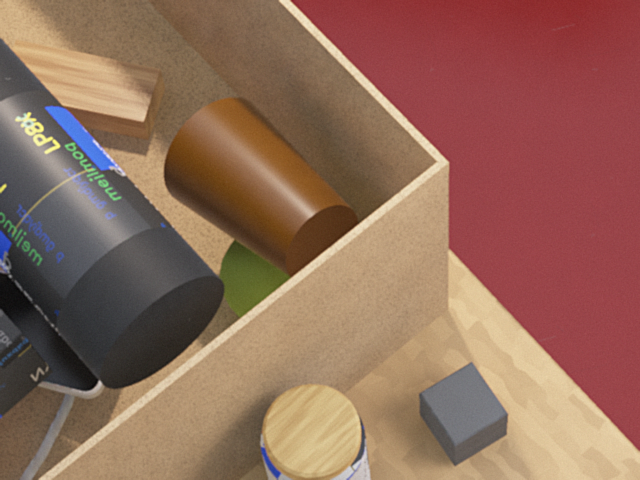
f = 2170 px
Find the depth of the cup near (255, 185). I need it in feet.
Answer: 4.3 feet
Find the depth of the spot at pixel (255, 414). I need it in feet.
Answer: 4.3 feet
Find the depth of the spot at pixel (500, 33). I need it in feet.
Answer: 7.7 feet
Find the depth of the block near (98, 88). I need it in feet.
Answer: 4.8 feet
Find the depth of the spot at pixel (383, 307). I need it in feet.
Answer: 4.3 feet
Find the depth of the spot at pixel (374, 354). I need it in feet.
Answer: 4.5 feet
Pick the nearer of the spot at pixel (131, 254) and the spot at pixel (115, 390).
Answer: the spot at pixel (131, 254)
Estimate the distance that separates the jar near (314, 437) and the cup near (255, 185). I need it in feet.
Answer: 0.5 feet
